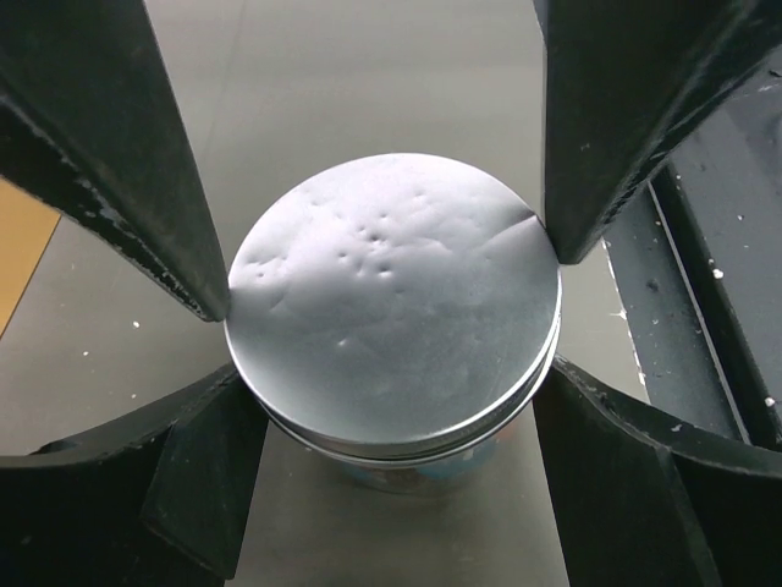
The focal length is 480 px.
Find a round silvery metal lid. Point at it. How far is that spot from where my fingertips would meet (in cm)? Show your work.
Where the fingertips would meet: at (400, 355), depth ≈ 14.9 cm
Round silvery metal lid: at (397, 290), depth ≈ 11.1 cm
Forward = object depth − fingertip depth = 11.1 − 14.9 = -3.8 cm
Right of the fingertips ≈ -0.1 cm
Down from the fingertips ≈ -2.0 cm
Straight-line distance = √(forward² + right² + down²) = √((-3.8)² + (-0.1)² + (-2.0)²) = 4.3 cm
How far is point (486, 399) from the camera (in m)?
0.10
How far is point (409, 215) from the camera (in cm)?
12.2
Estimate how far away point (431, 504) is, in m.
0.15
